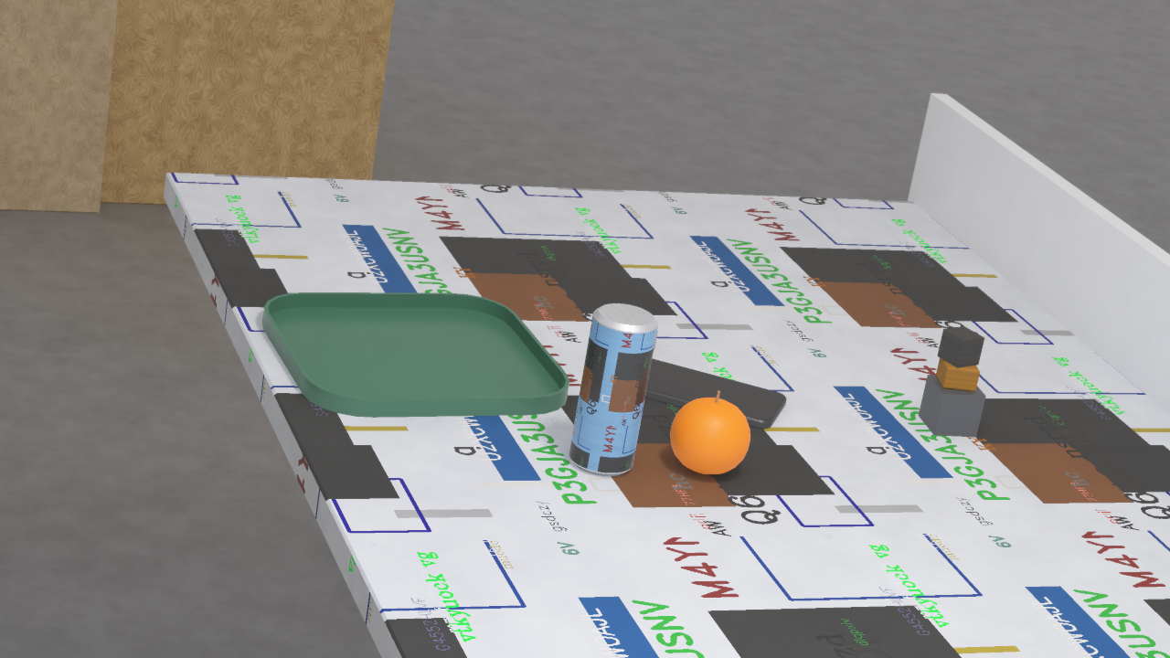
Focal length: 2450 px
the can seen at (612, 389) broader than 4 centimeters -> Yes.
The can seen at (612, 389), length end to end, in centimetres? Just the number. -> 14
The can seen at (612, 389) — depth, in centimetres? Just the number. -> 196
Please tell me the depth of the block seen at (951, 409) as seen from the camera. Report lengths in centimetres. Just the number. -> 217
